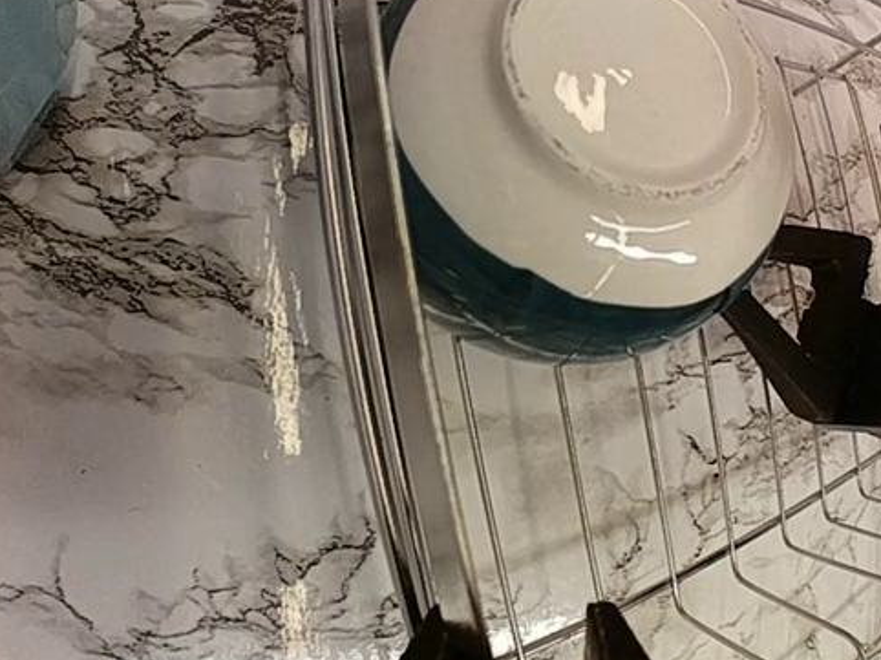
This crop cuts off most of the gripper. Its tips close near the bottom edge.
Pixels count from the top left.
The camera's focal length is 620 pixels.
Measured from the fingertips, the bowl at 594,136 is 9 cm away.
From the current fingertip position, the blue plate at 490,300 is reached by moving 1 cm to the left, 4 cm up and 4 cm forward.
